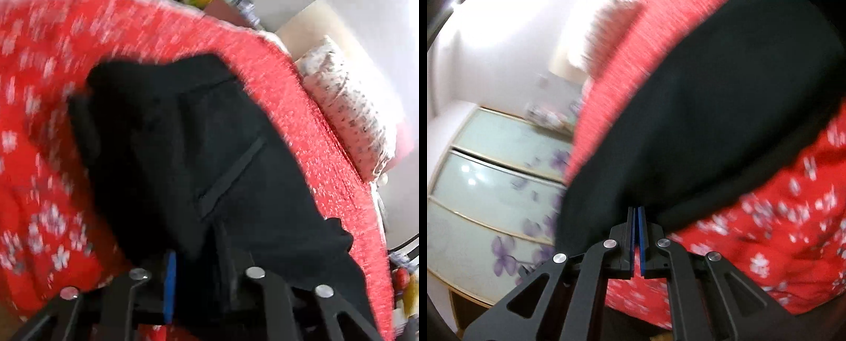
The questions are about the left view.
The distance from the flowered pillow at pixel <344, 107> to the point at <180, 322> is 122.1 centimeters.
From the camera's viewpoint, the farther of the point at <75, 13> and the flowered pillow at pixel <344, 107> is the flowered pillow at pixel <344, 107>.
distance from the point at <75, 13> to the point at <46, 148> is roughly 13.9 centimeters
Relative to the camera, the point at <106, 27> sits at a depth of 17.3 centimeters.
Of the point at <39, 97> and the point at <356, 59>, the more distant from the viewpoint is the point at <356, 59>.
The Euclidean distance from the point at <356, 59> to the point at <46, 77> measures 194.7 centimeters.
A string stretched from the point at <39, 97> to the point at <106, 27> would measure 11.5 centimeters.
